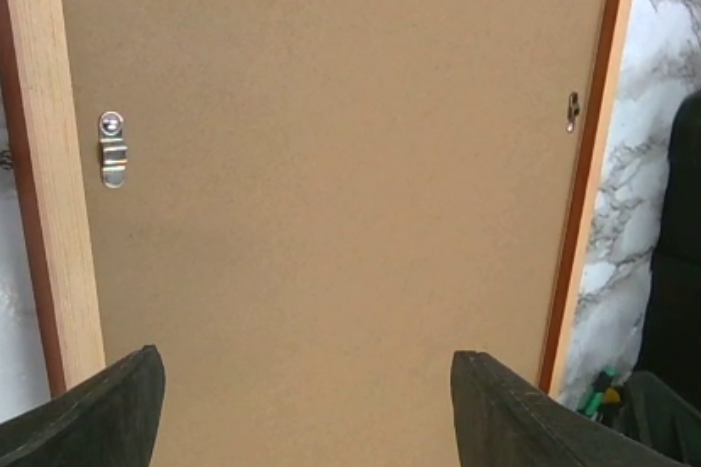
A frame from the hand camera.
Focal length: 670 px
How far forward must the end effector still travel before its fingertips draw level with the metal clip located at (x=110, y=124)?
9.1 cm
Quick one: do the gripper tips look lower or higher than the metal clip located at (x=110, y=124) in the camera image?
Lower
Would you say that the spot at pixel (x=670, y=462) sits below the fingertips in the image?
Yes
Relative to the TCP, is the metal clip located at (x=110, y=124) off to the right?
No
